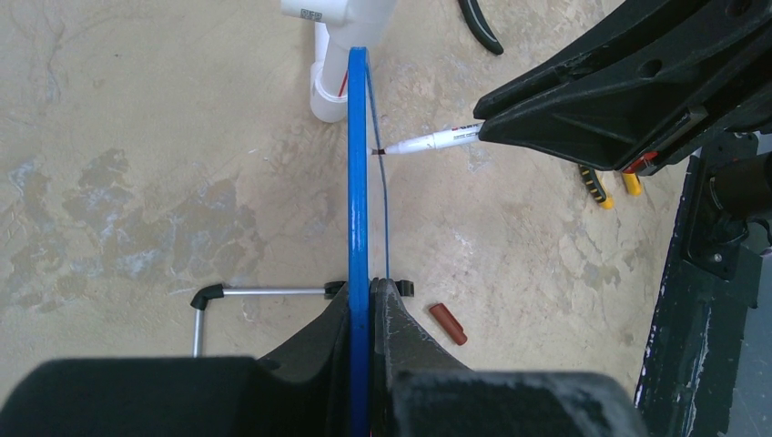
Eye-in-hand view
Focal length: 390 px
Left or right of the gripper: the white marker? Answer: Right
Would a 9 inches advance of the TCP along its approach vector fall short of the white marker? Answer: No
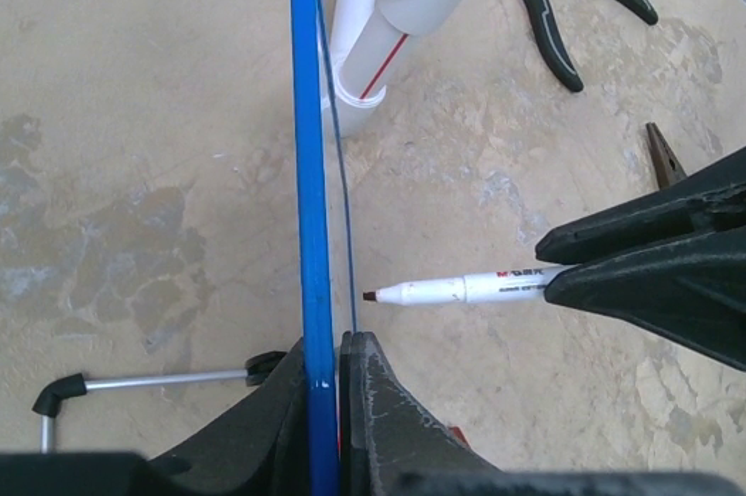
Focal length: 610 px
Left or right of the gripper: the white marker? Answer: Right
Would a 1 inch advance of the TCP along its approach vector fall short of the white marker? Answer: Yes
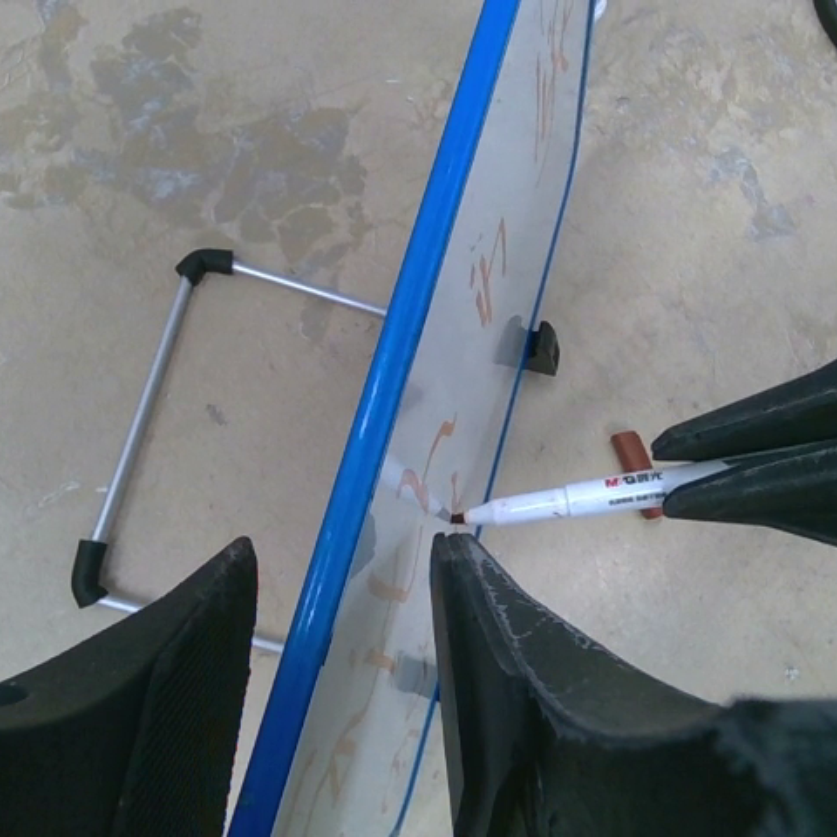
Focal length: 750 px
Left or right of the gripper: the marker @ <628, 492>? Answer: Right
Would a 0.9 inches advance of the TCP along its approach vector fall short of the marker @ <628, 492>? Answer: Yes
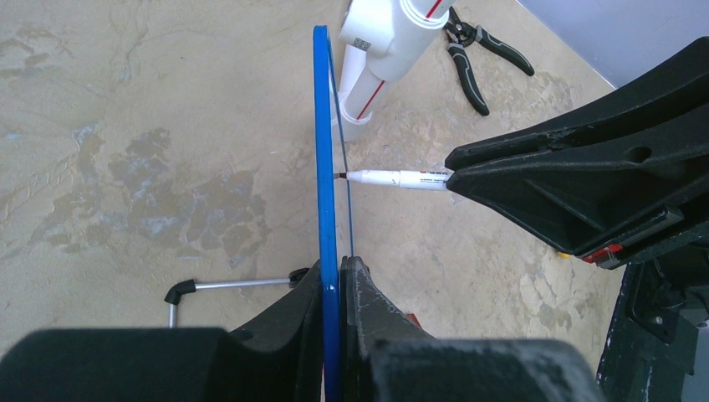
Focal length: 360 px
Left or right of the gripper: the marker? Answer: Right
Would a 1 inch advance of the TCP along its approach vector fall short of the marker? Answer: Yes
